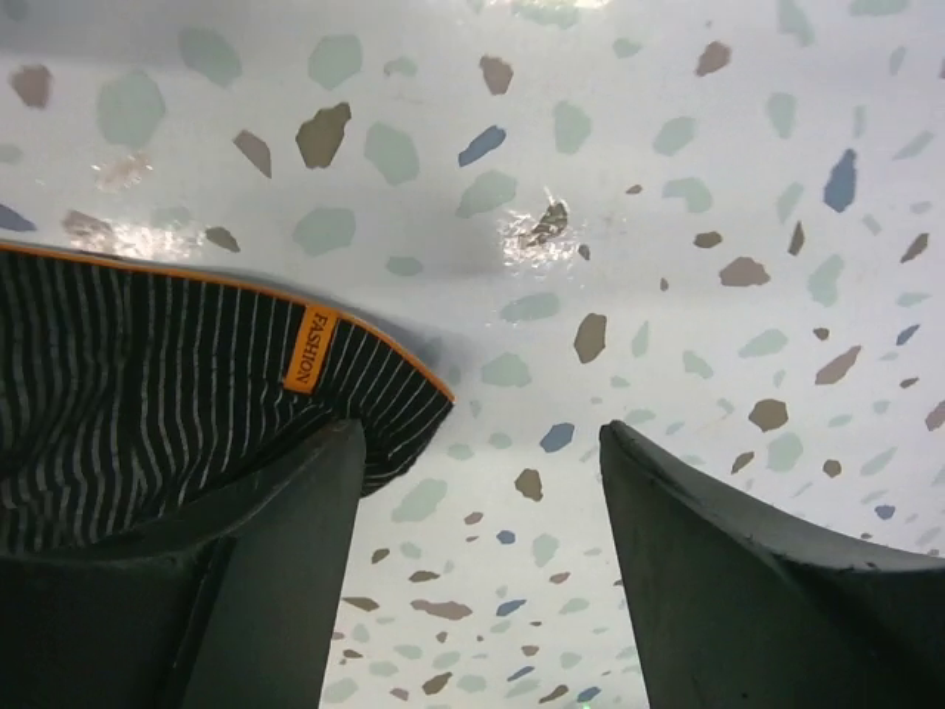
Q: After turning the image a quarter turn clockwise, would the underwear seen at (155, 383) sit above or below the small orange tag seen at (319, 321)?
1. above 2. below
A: 1
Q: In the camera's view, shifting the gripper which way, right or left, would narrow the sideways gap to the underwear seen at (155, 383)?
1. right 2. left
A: 2
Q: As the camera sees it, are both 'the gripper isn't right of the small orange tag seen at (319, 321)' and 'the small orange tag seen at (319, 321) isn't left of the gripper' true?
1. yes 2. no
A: 2
